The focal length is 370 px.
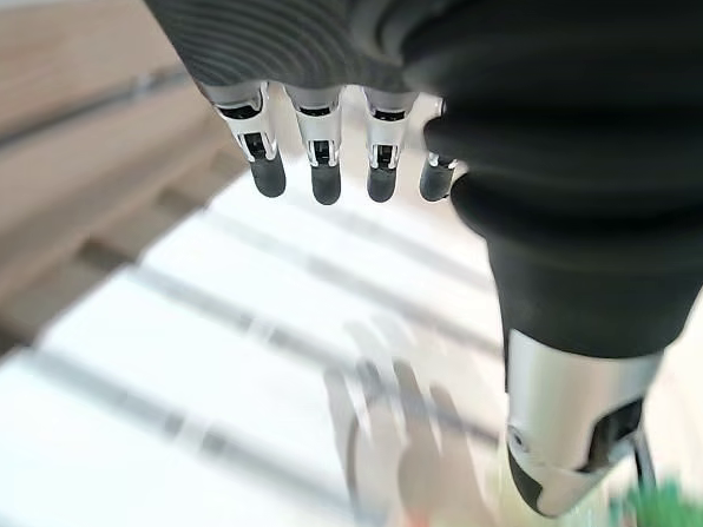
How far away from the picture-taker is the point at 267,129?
126 mm

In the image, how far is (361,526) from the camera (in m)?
0.17

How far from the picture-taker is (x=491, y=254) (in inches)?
2.59

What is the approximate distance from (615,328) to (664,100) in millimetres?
34

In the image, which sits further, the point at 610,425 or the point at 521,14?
the point at 610,425

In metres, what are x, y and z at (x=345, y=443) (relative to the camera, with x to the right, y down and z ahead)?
(-0.003, 0.098, 0.196)

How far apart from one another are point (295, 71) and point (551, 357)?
0.232 feet

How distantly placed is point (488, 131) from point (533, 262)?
0.85 inches

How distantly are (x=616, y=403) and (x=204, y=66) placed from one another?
101 millimetres

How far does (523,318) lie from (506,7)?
0.05 metres

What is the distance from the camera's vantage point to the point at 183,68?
25.9cm

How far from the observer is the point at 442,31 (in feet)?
0.15

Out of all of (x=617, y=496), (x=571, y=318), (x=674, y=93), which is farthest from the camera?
(x=617, y=496)

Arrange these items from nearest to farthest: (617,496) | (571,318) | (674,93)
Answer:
(674,93) → (571,318) → (617,496)

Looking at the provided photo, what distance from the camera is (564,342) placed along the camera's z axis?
0.06m

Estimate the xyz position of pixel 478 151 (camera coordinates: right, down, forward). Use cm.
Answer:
(1.9, -1.6, 5.5)

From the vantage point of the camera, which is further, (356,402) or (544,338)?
(356,402)

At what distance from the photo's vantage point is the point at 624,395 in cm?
6.5

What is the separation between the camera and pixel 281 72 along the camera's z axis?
7.2cm

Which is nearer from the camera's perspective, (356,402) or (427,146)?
(427,146)

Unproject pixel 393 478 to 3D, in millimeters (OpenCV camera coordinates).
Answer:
(22, 114, 191)

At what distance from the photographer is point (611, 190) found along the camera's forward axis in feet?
0.15

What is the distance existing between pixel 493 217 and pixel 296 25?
43 mm
